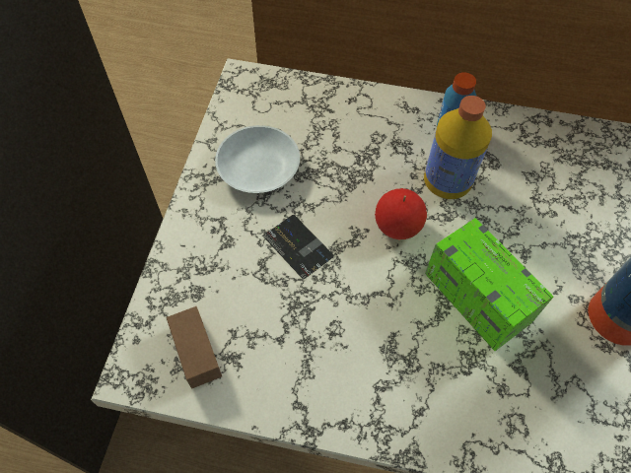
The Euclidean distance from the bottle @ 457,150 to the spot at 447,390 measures 293 mm.
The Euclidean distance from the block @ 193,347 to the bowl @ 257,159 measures 303 mm.
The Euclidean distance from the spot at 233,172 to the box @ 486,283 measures 382 mm.
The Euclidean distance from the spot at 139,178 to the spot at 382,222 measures 729 mm.
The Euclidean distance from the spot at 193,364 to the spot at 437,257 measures 313 mm.
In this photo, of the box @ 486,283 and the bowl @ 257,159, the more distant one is the bowl.
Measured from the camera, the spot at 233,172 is 868 mm away.
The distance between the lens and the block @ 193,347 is 706 mm.
